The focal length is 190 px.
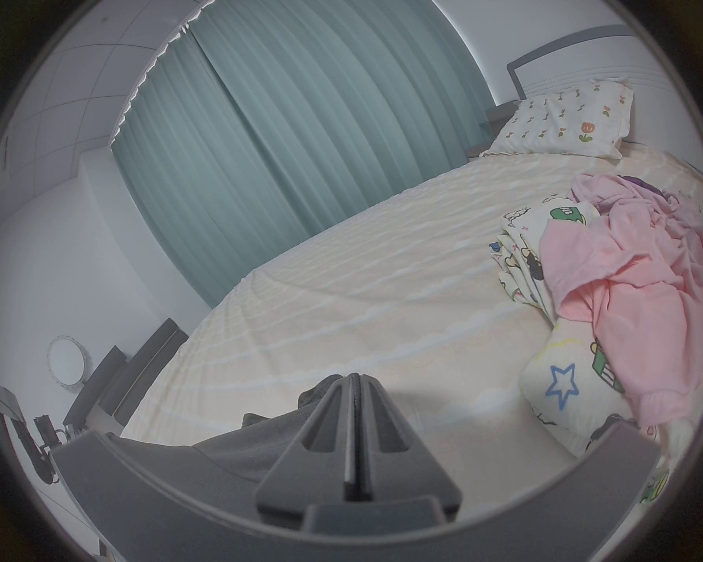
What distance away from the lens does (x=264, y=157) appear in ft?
3.780

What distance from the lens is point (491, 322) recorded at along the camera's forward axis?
0.507 feet

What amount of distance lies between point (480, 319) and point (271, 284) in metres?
0.649

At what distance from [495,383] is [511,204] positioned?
0.346 meters

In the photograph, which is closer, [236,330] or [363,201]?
[236,330]

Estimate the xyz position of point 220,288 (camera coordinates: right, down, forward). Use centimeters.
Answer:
(-151.1, 7.9, 192.5)

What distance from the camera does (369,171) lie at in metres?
1.161

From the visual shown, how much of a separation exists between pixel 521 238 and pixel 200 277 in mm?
2573

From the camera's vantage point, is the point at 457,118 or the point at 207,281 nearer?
the point at 457,118

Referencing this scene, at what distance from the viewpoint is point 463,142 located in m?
1.006

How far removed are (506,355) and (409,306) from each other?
12.8 cm

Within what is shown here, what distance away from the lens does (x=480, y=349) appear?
5.59 inches

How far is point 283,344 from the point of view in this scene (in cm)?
30.3

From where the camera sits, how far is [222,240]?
1.584 m

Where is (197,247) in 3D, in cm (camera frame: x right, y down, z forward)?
(-160.7, -34.9, 163.4)

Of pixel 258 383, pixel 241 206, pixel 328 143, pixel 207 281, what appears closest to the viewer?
pixel 258 383

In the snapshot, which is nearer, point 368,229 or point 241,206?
point 368,229

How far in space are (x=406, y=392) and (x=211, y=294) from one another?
2538 millimetres

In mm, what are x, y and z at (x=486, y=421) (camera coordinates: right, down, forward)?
(95, 98, 97)

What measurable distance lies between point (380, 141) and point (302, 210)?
73.9 centimetres

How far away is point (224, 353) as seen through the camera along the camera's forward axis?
38.4 centimetres

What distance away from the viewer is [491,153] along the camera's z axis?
67.5 centimetres

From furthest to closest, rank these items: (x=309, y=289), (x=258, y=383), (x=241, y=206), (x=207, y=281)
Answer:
(x=207, y=281) > (x=241, y=206) > (x=309, y=289) > (x=258, y=383)
